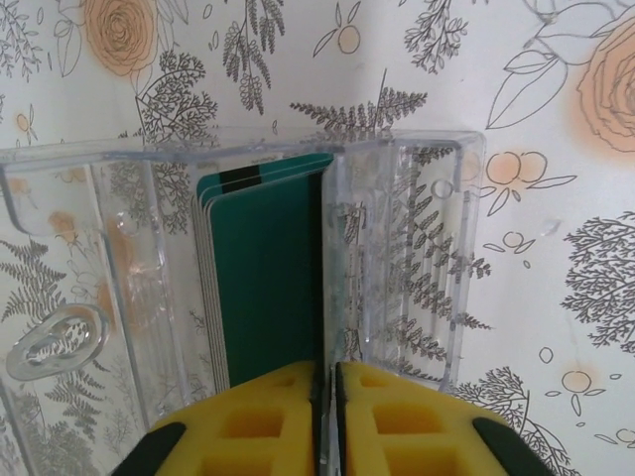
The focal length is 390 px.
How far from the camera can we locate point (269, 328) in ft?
0.303

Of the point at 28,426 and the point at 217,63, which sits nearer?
the point at 217,63

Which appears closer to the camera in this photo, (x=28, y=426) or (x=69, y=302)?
(x=69, y=302)

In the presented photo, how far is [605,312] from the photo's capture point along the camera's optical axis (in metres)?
0.126

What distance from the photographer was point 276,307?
0.092 meters

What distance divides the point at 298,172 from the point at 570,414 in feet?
0.451

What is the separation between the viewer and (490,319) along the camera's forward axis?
0.464 feet

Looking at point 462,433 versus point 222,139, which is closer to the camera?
point 462,433

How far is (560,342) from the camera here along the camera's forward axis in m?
0.135

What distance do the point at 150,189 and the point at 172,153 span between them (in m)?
0.030

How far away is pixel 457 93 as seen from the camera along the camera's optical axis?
4.82 inches

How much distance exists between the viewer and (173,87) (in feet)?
0.532

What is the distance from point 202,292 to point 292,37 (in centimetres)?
12.2

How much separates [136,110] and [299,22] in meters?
0.087

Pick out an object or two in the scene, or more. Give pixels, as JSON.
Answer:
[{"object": "clear tray", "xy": [417, 249]}]

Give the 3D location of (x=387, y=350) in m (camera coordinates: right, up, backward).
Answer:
(0.028, -0.047, -0.162)

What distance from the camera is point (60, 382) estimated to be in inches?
10.85

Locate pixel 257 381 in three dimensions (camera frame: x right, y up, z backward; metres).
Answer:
(-0.013, -0.029, -0.079)
